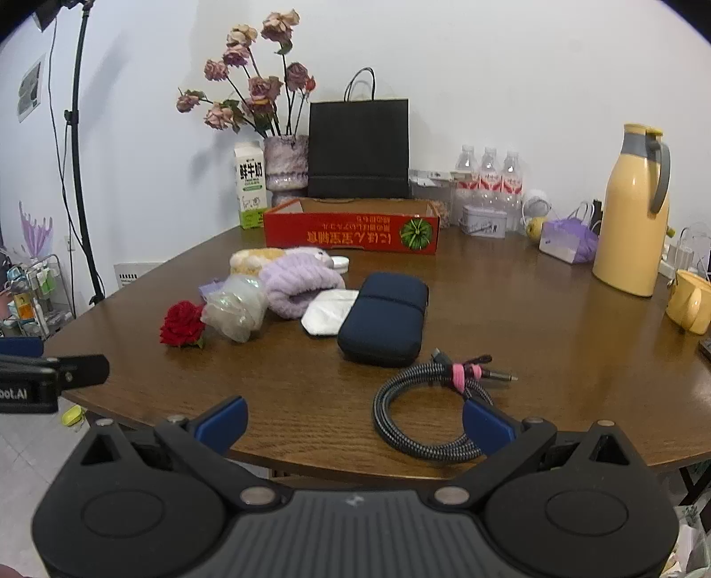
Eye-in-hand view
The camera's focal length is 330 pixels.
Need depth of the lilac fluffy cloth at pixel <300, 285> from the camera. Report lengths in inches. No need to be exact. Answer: 13 inches.
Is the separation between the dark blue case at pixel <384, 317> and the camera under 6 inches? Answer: No.
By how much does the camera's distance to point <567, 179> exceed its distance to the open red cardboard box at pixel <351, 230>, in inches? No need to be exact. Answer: 6 inches.
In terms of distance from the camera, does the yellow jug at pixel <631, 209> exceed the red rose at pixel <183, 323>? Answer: Yes.
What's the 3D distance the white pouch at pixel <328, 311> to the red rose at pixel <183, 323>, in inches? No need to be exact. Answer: 6 inches.
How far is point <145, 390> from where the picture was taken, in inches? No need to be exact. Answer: 10 inches.
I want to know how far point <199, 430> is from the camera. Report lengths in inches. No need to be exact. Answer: 4 inches.
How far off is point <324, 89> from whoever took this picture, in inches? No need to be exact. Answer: 30 inches.
